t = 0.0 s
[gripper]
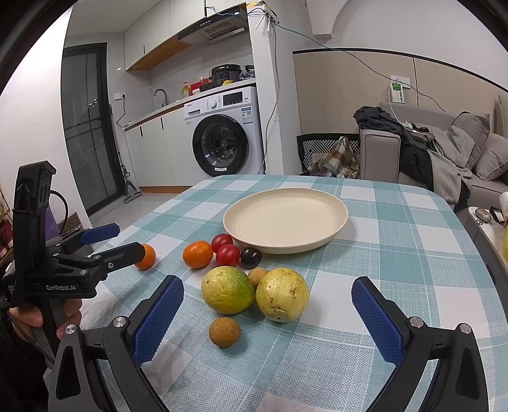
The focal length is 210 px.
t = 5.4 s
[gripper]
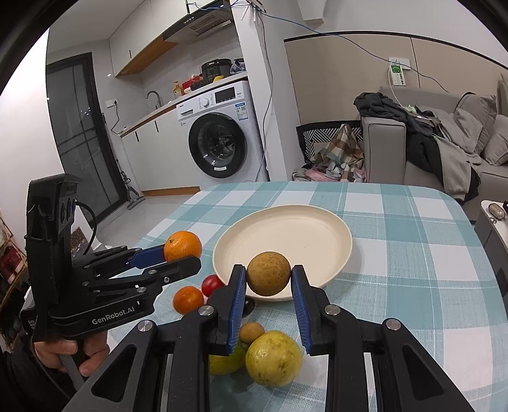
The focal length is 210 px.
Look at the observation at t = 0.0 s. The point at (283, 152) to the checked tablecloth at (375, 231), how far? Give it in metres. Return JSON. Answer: {"estimate_m": 1.08}
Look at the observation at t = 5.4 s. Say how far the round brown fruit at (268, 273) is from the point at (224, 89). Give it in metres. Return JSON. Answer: {"estimate_m": 1.24}
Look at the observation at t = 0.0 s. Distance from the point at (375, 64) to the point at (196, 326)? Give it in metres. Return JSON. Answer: {"estimate_m": 1.76}
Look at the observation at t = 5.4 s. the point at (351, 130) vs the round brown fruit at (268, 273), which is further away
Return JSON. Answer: {"estimate": "point at (351, 130)"}
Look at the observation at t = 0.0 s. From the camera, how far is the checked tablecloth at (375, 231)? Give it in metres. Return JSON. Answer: {"estimate_m": 0.26}
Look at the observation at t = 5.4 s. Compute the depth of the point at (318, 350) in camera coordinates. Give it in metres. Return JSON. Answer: {"estimate_m": 0.06}
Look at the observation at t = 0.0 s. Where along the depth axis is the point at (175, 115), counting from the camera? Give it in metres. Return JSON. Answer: {"estimate_m": 1.44}
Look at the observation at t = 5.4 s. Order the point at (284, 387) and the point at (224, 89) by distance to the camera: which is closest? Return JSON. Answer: {"estimate": "point at (284, 387)"}
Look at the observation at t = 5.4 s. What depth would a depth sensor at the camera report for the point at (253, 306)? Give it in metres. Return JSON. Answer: {"estimate_m": 0.21}
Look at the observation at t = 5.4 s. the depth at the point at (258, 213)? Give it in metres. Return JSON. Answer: {"estimate_m": 0.36}
